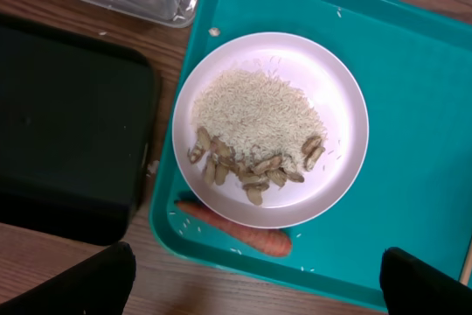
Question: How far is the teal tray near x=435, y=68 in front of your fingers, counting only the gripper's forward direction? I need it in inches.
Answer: 8.6 inches

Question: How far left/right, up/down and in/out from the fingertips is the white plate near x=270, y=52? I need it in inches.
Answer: Right: 0.5 inches, up: 1.8 inches and forward: 8.4 inches

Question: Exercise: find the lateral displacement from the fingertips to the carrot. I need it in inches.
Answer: Right: 0.5 inches

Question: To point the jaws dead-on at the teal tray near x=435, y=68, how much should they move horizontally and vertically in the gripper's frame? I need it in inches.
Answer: Right: 6.9 inches and up: 1.2 inches

